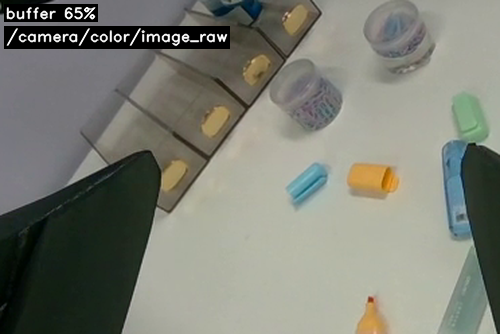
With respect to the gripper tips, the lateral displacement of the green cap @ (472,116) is 5.0 in to the right.
